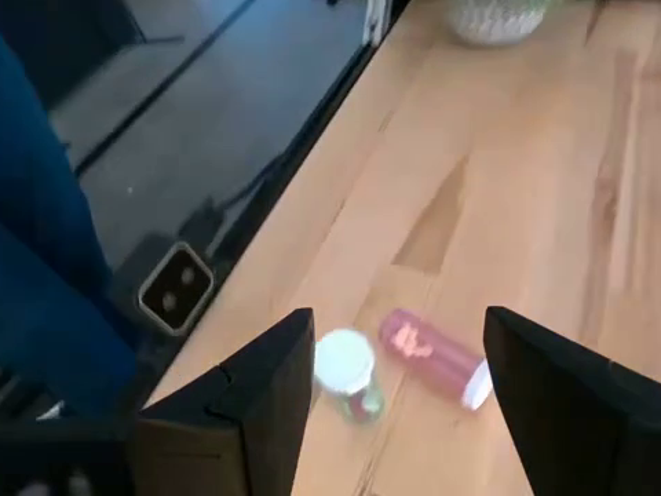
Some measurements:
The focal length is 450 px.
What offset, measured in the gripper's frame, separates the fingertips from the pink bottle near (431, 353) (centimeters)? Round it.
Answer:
3 right; 8 down; 11 forward
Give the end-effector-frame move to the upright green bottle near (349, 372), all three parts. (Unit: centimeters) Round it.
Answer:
2 left; 6 down; 6 forward
